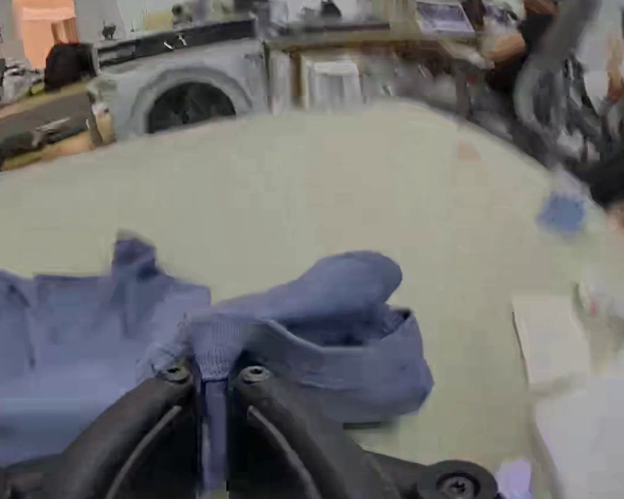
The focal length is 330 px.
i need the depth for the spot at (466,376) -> Approximately 24.6 centimetres.
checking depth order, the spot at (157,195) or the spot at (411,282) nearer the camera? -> The spot at (411,282).
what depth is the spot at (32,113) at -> Approximately 79.9 centimetres.
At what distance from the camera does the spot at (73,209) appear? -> Approximately 46.0 centimetres.
